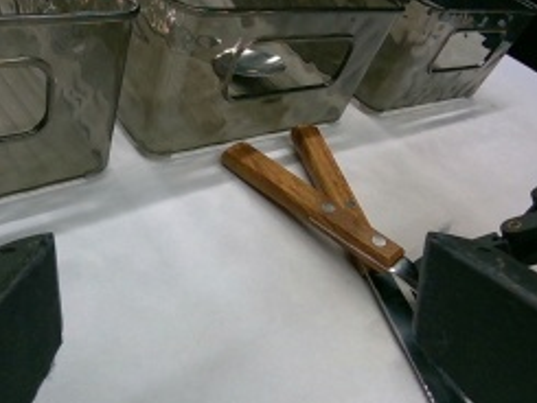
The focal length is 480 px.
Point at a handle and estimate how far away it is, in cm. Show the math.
Position in the image: (292, 196)
Opposite edges: (228, 148), (395, 261)
Size in the image = √((395 - 228)² + (261 - 148)²) = 202 px
Actual size ≈ 9.7 cm
Depth = focal length · actual size / size in the image = 480 · 9.7 / 202 = 23.0 cm
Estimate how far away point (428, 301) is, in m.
0.091
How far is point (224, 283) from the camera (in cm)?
19.4
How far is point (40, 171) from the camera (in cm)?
19.4
